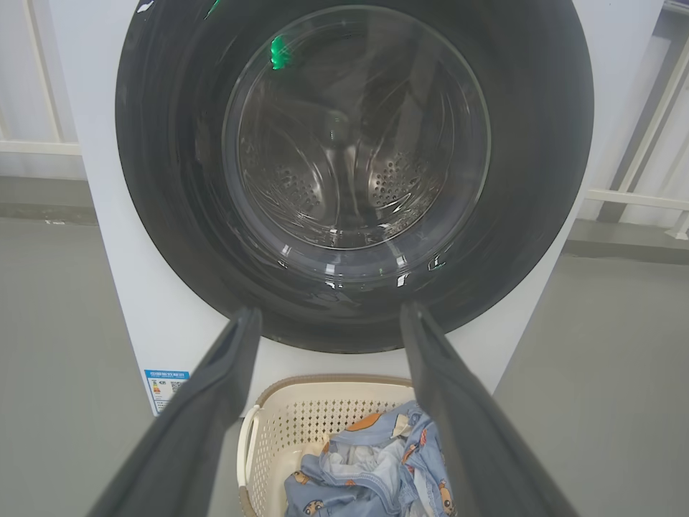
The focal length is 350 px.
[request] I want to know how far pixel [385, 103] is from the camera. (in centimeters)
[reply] ~39.1 cm
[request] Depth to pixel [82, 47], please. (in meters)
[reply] ~0.311 m
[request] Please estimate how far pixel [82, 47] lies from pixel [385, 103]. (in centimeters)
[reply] ~29.7 cm
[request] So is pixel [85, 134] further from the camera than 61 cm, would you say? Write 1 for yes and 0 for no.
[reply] 0
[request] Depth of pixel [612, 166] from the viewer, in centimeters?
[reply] ~134.0 cm
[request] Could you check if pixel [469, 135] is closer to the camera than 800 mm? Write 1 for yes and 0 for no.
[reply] 1
